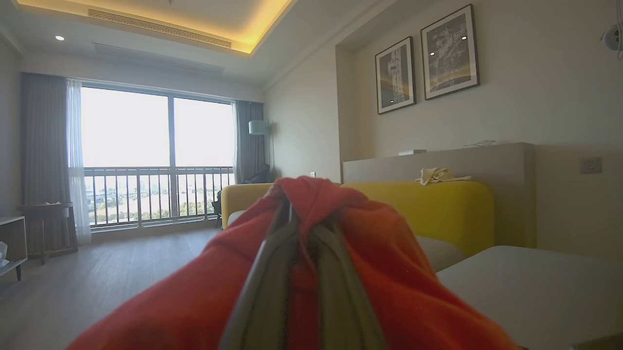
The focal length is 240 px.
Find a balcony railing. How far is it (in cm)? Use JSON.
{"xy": [137, 196], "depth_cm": 314.2}
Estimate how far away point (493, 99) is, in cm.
158.5
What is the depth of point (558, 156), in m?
1.31
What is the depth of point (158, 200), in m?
3.28
